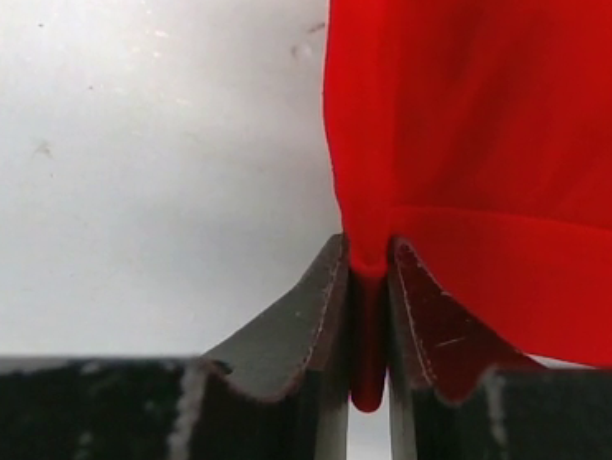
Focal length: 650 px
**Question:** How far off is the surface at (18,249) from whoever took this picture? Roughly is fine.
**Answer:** Depth: 16 centimeters.

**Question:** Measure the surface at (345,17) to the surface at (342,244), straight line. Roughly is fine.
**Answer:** About 5 centimeters.

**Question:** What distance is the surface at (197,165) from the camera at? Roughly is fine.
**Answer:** Maybe 15 centimeters.

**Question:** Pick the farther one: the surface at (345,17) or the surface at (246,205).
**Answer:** The surface at (246,205) sits farther back.

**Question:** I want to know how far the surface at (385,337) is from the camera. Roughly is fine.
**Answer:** The camera is 12 centimeters from the surface at (385,337).

